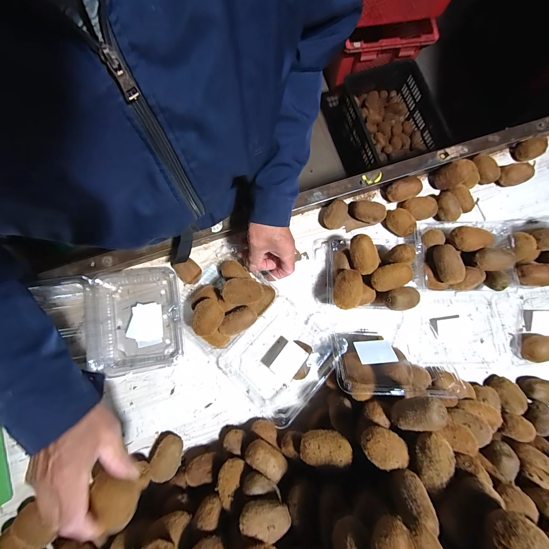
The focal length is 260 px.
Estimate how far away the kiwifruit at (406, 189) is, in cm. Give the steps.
Opposite edges: (384, 197), (422, 183)
Actual size ~ 7.7 cm
Apparent size = sqrt((422 - 384)**2 + (197 - 183)**2) = 40 px
Distance from the camera = focal length * actual size / apparent size = 260 * 7.7 / 40 = 50.0 cm
